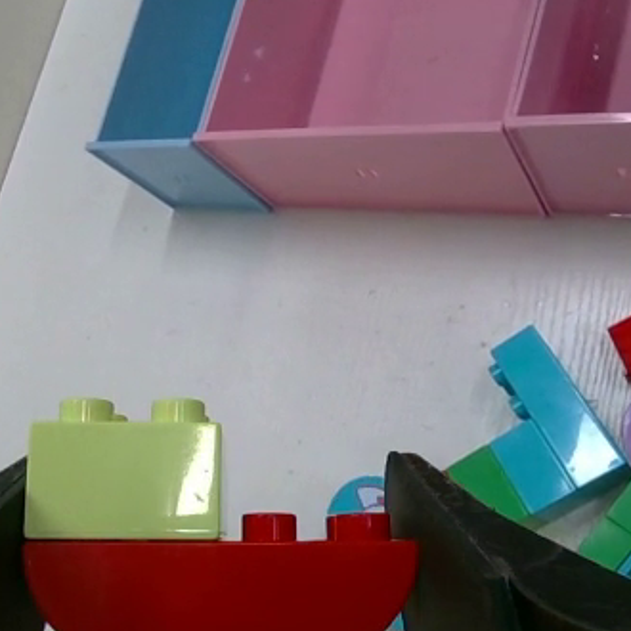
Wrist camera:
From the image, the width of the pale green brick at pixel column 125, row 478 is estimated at 2 centimetres.
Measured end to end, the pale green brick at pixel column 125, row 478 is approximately 3 centimetres.
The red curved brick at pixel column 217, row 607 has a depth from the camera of 12 centimetres.
